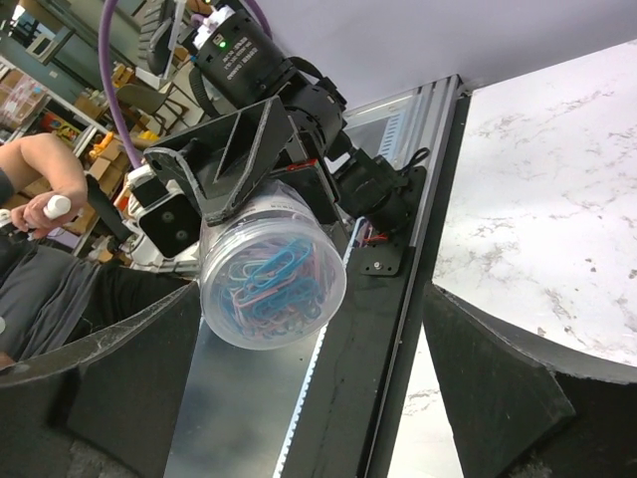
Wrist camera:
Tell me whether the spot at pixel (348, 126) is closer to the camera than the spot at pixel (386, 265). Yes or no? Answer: No.
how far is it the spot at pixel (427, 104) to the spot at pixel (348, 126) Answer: 193 millimeters.
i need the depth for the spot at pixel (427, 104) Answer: 722 millimeters.
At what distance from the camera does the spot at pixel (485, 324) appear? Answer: 100 millimeters.
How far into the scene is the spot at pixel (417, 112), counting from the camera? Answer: 730 millimeters.
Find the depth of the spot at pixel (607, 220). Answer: 424 millimeters.
